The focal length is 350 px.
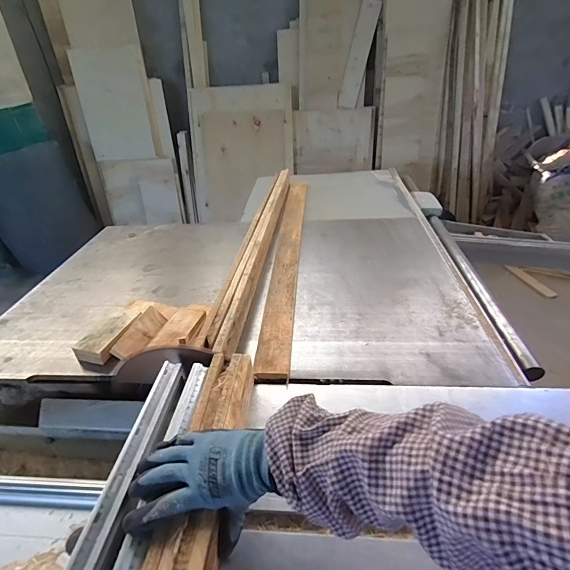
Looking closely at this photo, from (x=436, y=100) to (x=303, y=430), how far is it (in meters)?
2.283

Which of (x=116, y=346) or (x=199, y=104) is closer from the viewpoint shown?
(x=116, y=346)

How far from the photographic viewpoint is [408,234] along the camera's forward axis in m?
0.983

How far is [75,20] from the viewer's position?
1962 millimetres

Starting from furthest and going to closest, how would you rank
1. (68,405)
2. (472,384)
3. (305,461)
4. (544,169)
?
(544,169)
(68,405)
(472,384)
(305,461)

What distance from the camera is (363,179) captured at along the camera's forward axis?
138.2 centimetres

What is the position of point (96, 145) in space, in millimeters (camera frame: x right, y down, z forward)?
(-1236, -915, 2278)

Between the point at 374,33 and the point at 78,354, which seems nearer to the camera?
the point at 78,354

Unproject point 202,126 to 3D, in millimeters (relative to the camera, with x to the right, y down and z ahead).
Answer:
(-521, -1002, 2193)

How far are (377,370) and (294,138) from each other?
1950mm

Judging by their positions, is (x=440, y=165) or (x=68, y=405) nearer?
(x=68, y=405)

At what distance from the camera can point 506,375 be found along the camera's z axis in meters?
0.564

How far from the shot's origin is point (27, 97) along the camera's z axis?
1.986 m

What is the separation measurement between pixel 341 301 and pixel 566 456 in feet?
1.839

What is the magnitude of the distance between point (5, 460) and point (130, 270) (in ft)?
1.529

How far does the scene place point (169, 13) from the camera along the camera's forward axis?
2.002 m

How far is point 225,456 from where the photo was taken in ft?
1.253

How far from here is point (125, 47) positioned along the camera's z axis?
80.88 inches

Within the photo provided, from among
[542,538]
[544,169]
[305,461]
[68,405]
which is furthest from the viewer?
[544,169]

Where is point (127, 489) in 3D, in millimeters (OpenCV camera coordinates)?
(-178, 232, 394)

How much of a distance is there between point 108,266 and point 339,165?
69.78 inches

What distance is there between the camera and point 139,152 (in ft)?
7.575

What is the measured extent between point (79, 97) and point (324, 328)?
2372mm
